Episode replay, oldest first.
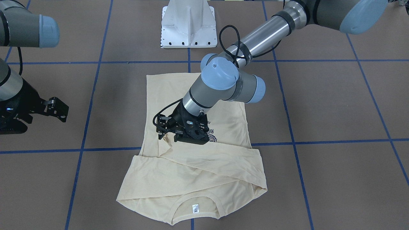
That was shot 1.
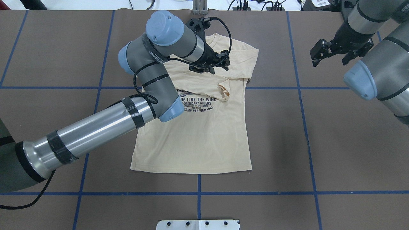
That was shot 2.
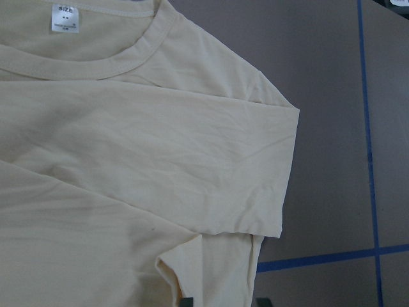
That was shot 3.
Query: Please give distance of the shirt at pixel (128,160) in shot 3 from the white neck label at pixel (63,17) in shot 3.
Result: Straight line: 5.1 in.
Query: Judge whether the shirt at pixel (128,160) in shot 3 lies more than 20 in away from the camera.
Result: no
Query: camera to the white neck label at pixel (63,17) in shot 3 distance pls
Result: The camera is 9.7 in from the white neck label at pixel (63,17) in shot 3.
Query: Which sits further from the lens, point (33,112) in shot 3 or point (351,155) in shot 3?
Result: Point (351,155) in shot 3 is more distant.
